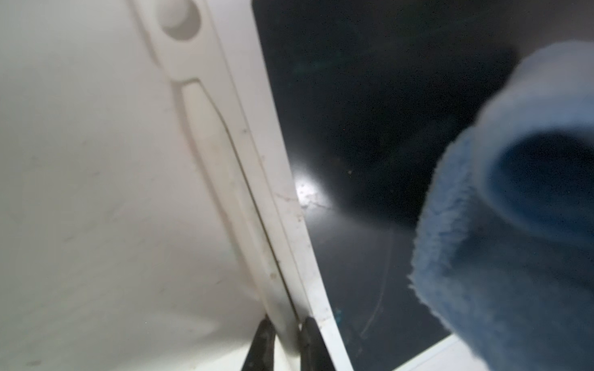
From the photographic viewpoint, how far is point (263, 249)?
77 millimetres

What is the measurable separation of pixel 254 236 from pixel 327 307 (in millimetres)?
38

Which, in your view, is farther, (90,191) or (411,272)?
(411,272)

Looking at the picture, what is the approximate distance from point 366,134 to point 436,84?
0.92 inches

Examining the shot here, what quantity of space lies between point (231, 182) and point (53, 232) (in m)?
0.042

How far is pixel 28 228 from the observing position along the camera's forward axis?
0.194 ft

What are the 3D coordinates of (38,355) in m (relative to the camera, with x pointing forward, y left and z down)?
(0.071, 0.069, 0.042)

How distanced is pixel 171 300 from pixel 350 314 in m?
0.060

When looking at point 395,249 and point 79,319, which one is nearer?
point 79,319

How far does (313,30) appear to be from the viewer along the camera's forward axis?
0.202 feet

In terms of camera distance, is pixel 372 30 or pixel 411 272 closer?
pixel 372 30

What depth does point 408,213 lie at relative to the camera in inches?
3.49

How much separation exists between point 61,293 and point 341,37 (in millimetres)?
91

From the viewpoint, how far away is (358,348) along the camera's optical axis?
10.6 centimetres

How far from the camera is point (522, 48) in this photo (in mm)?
78

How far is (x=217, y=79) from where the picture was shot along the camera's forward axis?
0.059 meters

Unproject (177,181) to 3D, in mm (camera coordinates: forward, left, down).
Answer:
(64, 29, -1)

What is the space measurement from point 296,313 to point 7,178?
8.1 cm

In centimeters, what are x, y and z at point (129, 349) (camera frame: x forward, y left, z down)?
(7.9, 4.9, 4.5)

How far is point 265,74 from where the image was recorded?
6.2 centimetres

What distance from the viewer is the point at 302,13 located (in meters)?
0.060
